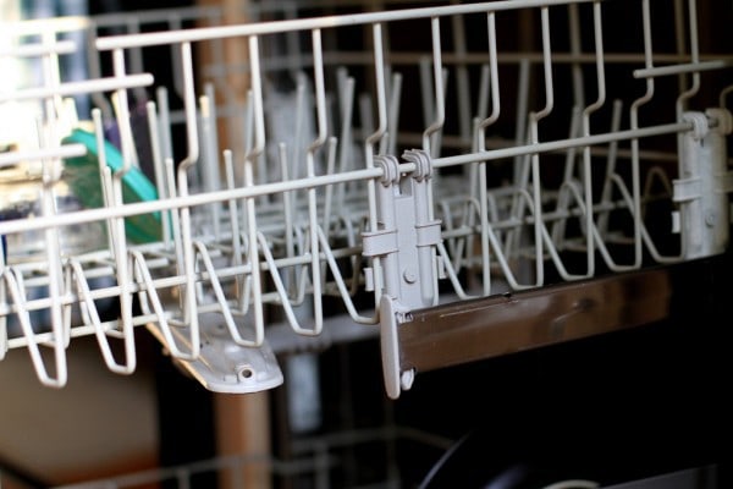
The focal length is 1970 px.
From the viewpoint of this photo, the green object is 4.3 feet away.
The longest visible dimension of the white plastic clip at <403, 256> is 0.4 feet.
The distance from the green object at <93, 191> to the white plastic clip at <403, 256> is 1.0 feet.
